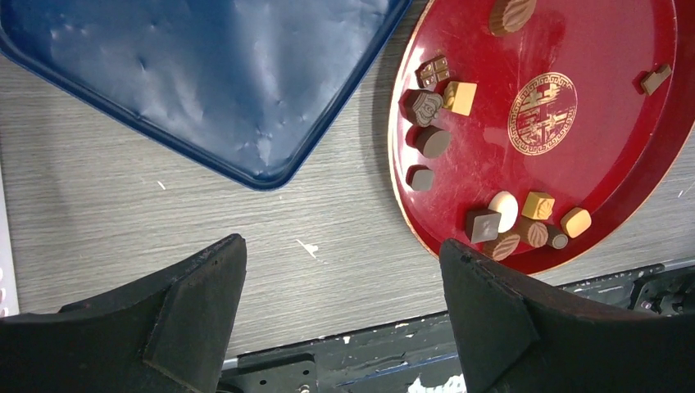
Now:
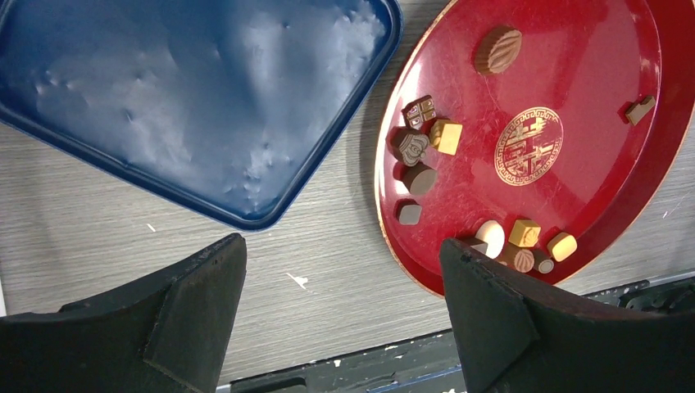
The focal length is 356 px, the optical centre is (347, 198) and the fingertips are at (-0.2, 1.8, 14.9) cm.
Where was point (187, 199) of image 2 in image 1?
[199, 155]
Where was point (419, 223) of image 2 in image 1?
[431, 191]
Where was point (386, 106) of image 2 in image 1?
[399, 66]
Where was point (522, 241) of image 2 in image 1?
[536, 213]
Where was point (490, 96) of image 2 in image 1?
[504, 58]
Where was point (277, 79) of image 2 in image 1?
[291, 33]
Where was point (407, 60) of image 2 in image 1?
[421, 17]
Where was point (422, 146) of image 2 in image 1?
[436, 106]
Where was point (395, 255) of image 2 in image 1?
[408, 224]
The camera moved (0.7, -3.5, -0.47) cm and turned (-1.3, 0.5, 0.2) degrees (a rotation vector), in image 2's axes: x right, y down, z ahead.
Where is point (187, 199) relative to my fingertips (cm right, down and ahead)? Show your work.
Match in image 1: (199, 155)
Lens distortion: small
Corrected for the turn = (199, 155) rotated by (1.3, -0.5, -0.2) degrees = (195, 147)
Disparity in y = 147 - 199 = -52 px
Pixels from centre = 147 - 198 = -51 px
Depth = (focal length × move down - pixels from centre × move ahead) / disparity = (356 × (-3.5) - (-51) × (-0.47)) / (-52) = (-1246 - 23.97) / (-52) = -1269.97 / (-52) = 24.4 cm
Right of the camera ≈ -11.1 cm
Down from the camera ≈ 0.0 cm
Offset = (right, down, depth) - fingertips = (-11.1, 0.0, 24.4) - (-0.2, 1.8, 14.9) = (-10.9, -1.8, 9.5) cm
Between the fingers? no
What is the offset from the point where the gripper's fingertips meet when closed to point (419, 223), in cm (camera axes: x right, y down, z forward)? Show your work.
Match in image 1: (431, 191)
Lens distortion: small
Corrected for the turn = (431, 191) rotated by (1.3, -0.5, -0.2) degrees = (428, 183)
Disparity in y = 183 - 223 = -40 px
Pixels from centre = 183 - 198 = -15 px
Depth = (focal length × move down - pixels from centre × move ahead) / disparity = (356 × (-3.5) - (-15) × (-0.47)) / (-40) = (-1246 - 7.05) / (-40) = -1253.05 / (-40) = 31.3 cm
Right of the camera = (x - centre x) × depth / focal length = (419 - 347) × 31.3 / 356 = 6.3 cm
Down from the camera = (y - centre y) × depth / focal length = (223 - 198) × 31.3 / 356 = 2.2 cm
Offset = (right, down, depth) - fingertips = (6.3, 2.2, 31.3) - (-0.2, 1.8, 14.9) = (6.5, 0.4, 16.4) cm
Between the fingers? no
